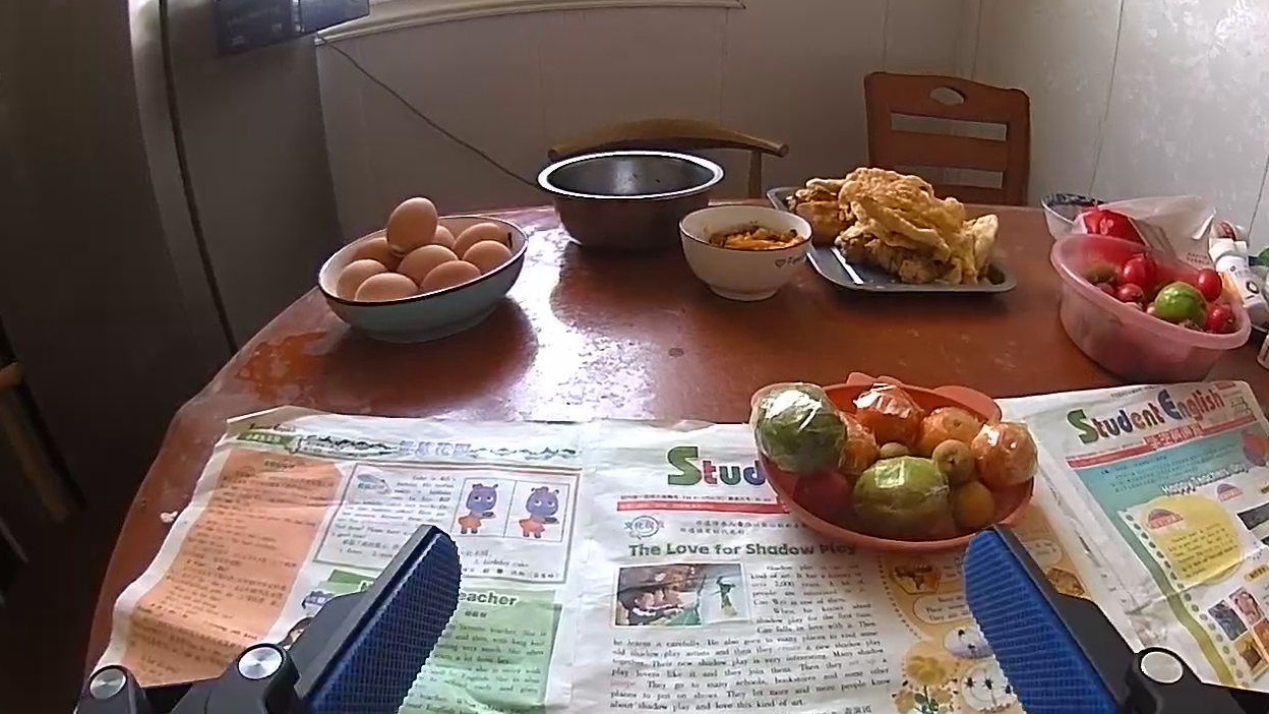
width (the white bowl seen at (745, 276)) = 0.099 meters
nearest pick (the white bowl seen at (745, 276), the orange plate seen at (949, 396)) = the orange plate
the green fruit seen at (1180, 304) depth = 0.410 meters
